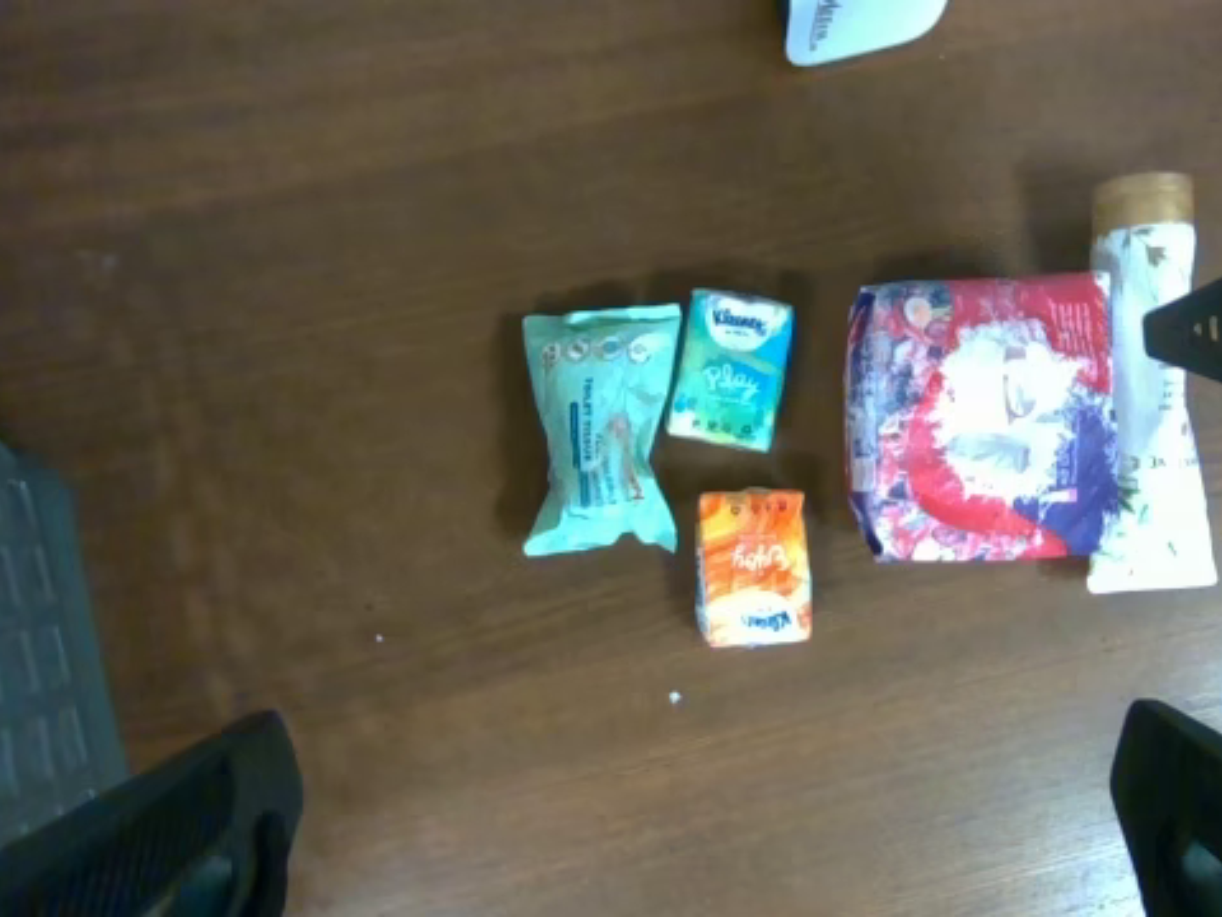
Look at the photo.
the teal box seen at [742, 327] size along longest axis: 75 mm
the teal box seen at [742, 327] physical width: 51 mm
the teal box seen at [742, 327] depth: 415 mm
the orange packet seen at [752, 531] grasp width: 54 mm
